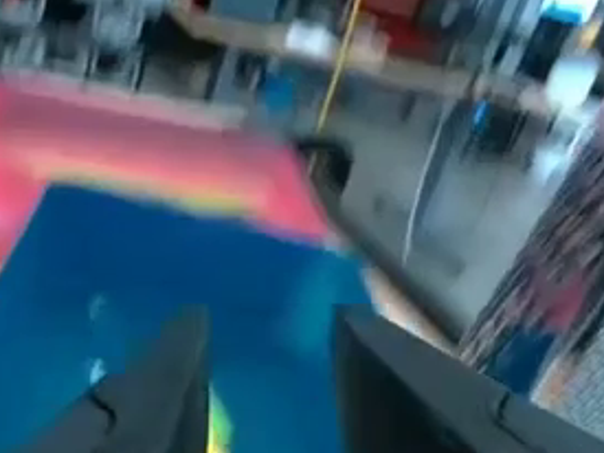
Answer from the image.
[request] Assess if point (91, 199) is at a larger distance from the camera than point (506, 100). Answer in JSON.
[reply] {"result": false}
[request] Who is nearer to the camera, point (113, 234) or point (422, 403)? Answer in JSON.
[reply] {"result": "point (422, 403)"}
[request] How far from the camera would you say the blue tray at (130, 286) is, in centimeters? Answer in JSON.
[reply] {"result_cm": 42.7}
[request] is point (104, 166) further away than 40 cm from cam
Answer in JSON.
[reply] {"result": true}
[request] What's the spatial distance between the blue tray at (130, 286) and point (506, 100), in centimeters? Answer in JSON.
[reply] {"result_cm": 265.1}
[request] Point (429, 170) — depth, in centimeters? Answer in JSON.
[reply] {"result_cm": 318.4}
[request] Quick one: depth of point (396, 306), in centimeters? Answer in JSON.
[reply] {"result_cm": 55.0}
